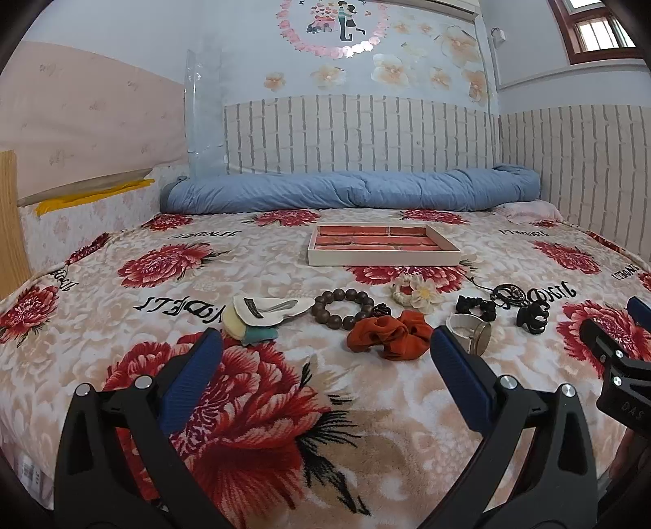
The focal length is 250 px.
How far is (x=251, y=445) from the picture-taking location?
0.153 m

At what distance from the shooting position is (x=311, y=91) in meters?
1.247

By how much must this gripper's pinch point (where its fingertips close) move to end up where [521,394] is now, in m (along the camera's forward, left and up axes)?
(-0.077, -0.063, -0.009)

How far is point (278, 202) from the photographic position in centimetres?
105.3

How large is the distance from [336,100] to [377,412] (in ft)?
4.987

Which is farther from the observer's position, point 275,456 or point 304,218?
point 304,218

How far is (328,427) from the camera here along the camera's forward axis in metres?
0.177

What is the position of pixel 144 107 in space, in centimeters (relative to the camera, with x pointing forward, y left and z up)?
(80.9, 87.1, 73.1)

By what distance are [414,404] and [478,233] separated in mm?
703

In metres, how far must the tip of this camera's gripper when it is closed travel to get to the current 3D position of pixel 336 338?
0.183

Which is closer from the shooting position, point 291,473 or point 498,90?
point 291,473

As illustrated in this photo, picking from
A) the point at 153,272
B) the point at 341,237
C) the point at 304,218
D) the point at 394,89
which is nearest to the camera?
the point at 153,272

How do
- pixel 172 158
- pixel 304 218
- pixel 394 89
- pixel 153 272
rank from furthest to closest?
1. pixel 394 89
2. pixel 172 158
3. pixel 304 218
4. pixel 153 272

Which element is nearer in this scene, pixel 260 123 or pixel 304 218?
pixel 304 218

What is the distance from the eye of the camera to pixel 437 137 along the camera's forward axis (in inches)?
52.57

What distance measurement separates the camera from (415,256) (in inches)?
19.40

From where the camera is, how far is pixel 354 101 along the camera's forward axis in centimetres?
127.1

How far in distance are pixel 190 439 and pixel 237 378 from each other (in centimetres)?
8.8

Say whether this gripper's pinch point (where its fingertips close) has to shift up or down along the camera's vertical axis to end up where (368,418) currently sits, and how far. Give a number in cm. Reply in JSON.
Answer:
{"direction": "down", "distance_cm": 10.3}

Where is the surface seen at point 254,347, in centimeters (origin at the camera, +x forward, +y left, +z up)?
(28.2, 8.6, -10.7)

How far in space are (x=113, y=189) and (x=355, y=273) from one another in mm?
1002

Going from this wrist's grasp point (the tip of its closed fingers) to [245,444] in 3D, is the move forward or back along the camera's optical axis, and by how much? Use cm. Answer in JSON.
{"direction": "forward", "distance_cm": 2.2}

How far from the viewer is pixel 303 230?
2.475 feet

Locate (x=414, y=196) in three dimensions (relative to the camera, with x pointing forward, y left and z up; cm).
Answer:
(103.9, -39.5, 27.5)

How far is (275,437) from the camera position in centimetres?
16.3

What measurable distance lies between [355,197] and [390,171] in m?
0.302

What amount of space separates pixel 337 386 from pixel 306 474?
0.102 meters
